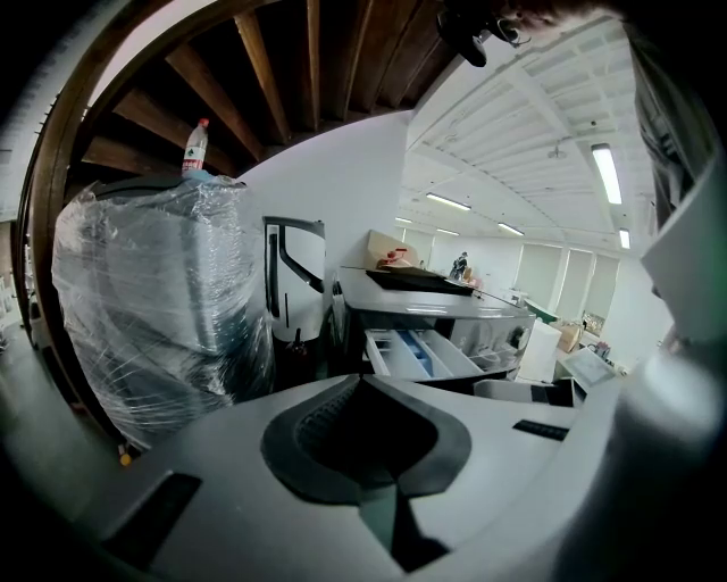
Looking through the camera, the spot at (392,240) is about one hundred sixty-nine centimetres away.
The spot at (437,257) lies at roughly six hundred twenty-four centimetres from the camera.
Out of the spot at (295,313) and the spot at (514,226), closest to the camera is the spot at (295,313).
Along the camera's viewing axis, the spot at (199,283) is twenty-six centimetres out.
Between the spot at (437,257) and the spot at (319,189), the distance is five hundred ninety-four centimetres.
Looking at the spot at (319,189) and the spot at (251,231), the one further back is the spot at (319,189).
